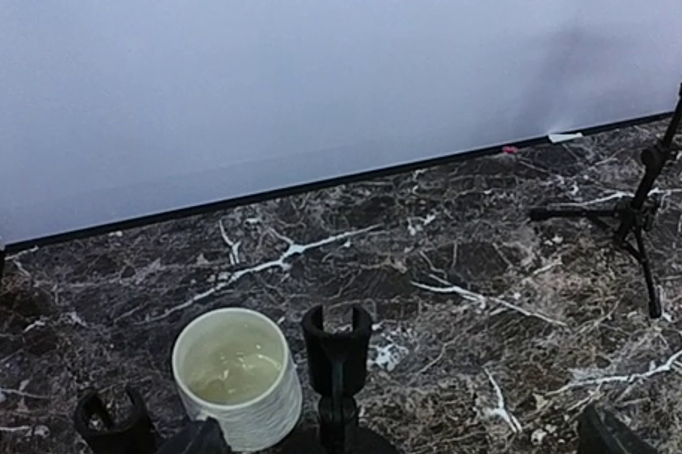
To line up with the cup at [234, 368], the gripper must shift left.
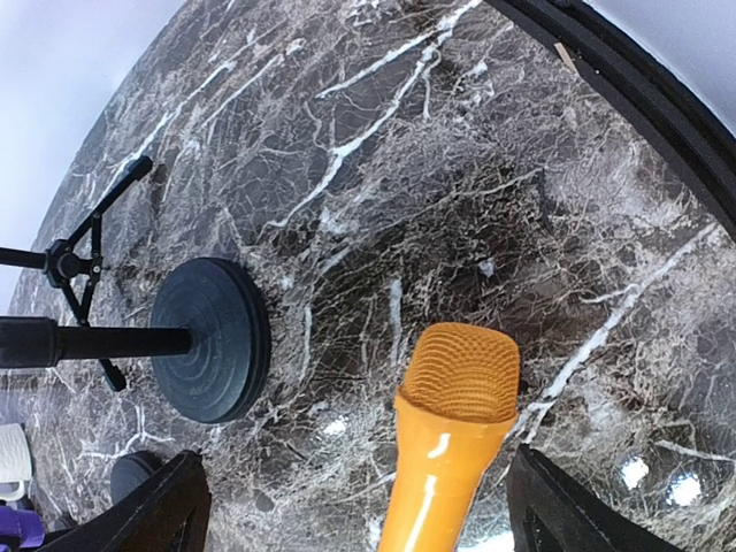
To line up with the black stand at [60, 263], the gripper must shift left.
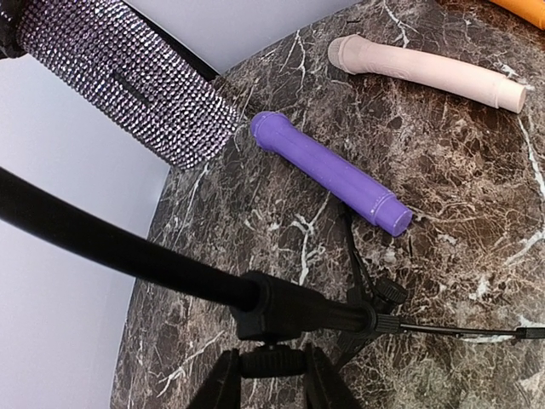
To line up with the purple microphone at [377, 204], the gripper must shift right.
